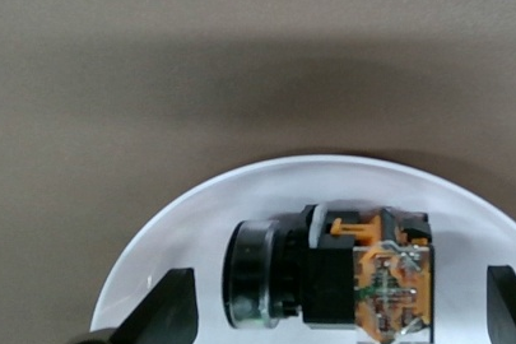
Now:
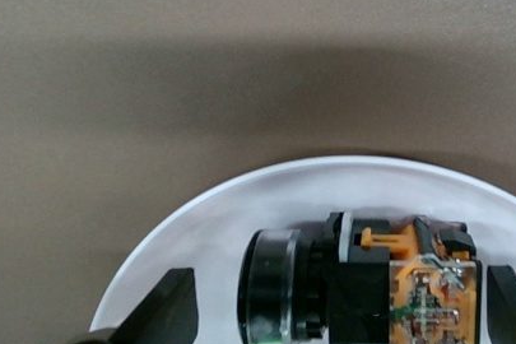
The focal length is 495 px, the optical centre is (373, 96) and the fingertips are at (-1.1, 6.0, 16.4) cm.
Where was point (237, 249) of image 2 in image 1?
[222, 238]
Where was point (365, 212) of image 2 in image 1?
[337, 204]
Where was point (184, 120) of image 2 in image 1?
[175, 119]
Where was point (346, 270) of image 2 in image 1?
[316, 255]
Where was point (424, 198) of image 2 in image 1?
[392, 192]
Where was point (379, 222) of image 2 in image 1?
[349, 213]
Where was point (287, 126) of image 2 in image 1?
[268, 128]
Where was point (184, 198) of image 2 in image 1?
[175, 193]
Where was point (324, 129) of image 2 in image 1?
[302, 130]
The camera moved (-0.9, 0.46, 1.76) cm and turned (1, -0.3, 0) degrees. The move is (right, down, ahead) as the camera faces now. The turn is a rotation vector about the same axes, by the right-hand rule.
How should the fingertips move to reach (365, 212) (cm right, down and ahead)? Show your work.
Same point in image 1: (337, 204)
Lens distortion: small
Corrected for the turn = (337, 204) rotated by (-1, 0.3, 0) degrees = (339, 213)
Parallax in x = 339 − 365 = -26 px
Pixels from centre = 339 − 373 = -34 px
Depth = (focal length × move right − pixels from centre × move ahead) / parallax = (495 × (-0.9) − (-34) × 1.76) / (-26) = (-445.5 − (-59.84)) / (-26) = -385.66 / (-26) = 14.8 cm
Right of the camera = (x − centre x) × depth / focal length = (365 − 373) × 14.8 / 495 = -0.2 cm
Down from the camera = (y − centre y) × depth / focal length = (212 − 96) × 14.8 / 495 = 3.5 cm
From the fingertips = (right, down, depth) − fingertips = (-0.2, 3.5, 14.8) − (-1.1, 6.0, 16.4) = (0.9, -2.5, -1.6) cm
Between the fingers? no
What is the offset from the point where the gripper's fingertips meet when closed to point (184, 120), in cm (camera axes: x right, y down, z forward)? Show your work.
Same point in image 1: (175, 119)
Lens distortion: small
Corrected for the turn = (175, 119) rotated by (-1, 0.3, 0) degrees = (178, 128)
Parallax in y = 128 − 120 = 8 px, too small to triangulate
Depth by eye ≈ 16.2 cm
Right of the camera = (x − centre x) × depth / focal length = (184 − 373) × 16.2 / 495 = -6.2 cm
Down from the camera = (y − centre y) × depth / focal length = (120 − 96) × 16.2 / 495 = 0.8 cm
From the fingertips = (right, down, depth) − fingertips = (-6.2, 0.8, 16.2) − (-1.1, 6.0, 16.4) = (-5.1, -5.2, -0.2) cm
Between the fingers? no
